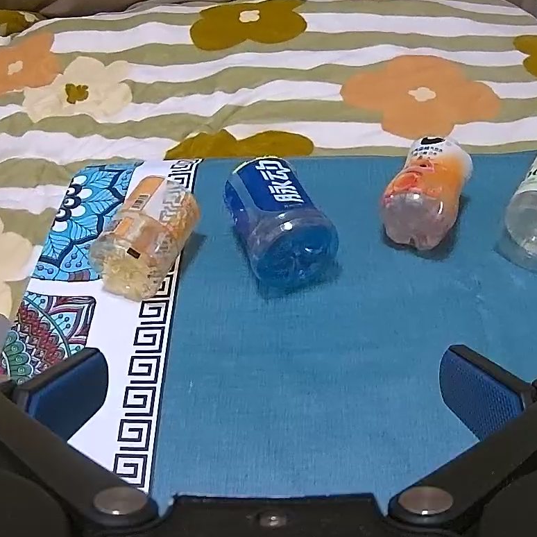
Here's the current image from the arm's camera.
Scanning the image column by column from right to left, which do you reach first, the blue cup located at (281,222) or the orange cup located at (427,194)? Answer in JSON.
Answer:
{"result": "the orange cup"}
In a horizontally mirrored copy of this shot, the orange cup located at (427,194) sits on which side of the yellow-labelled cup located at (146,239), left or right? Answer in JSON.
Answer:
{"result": "left"}
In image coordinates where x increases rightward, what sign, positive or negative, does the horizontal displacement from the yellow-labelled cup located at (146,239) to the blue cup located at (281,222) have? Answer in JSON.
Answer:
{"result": "positive"}
